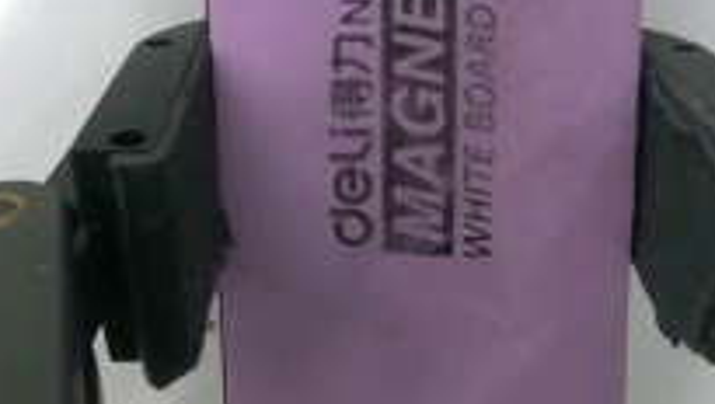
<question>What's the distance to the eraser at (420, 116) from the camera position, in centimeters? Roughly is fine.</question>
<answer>about 10 centimeters</answer>
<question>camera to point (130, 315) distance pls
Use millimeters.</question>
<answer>about 84 millimeters</answer>
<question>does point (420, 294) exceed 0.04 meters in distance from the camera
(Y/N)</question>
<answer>Y</answer>
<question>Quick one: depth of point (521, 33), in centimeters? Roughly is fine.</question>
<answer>about 9 centimeters</answer>
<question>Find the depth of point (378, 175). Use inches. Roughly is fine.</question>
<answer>about 4 inches</answer>
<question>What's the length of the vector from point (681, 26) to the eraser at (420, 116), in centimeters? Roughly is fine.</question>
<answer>about 7 centimeters</answer>
